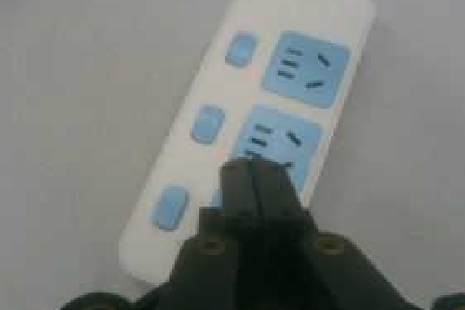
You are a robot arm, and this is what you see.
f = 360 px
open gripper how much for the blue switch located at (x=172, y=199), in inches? About 0.5 in across.
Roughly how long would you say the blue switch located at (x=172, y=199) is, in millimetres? 18 mm.
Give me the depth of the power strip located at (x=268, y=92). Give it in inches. 6.6 in.
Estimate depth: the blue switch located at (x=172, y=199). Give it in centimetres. Close to 15.8 cm.
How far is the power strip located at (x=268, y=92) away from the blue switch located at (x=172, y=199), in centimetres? Around 6.6 cm.
